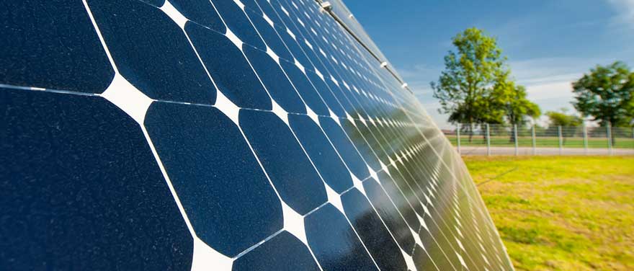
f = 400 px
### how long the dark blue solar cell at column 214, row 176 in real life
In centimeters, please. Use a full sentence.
The estimated length of the dark blue solar cell at column 214, row 176 is 11.5 centimetres.

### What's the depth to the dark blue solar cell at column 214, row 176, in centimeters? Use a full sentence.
Seen from the camera, the dark blue solar cell at column 214, row 176 lies at a depth of 27.1 centimetres.

